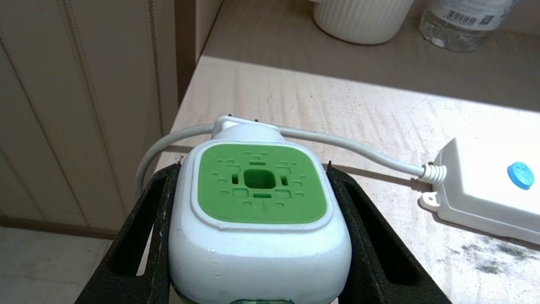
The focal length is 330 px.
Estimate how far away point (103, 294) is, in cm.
7.8
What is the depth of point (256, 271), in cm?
8.5
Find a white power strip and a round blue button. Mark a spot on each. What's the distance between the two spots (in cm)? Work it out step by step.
White power strip: at (490, 197), depth ≈ 18.5 cm
Round blue button: at (520, 173), depth ≈ 19.1 cm
Difference in the image plane ≈ 2.6 cm
Depth difference = 19.1 − 18.5 = 0.6 cm
Total distance = √(difference in the image plane² + depth difference²) = √(2.6² + 0.6²) = 2.7 cm
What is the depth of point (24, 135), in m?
0.689
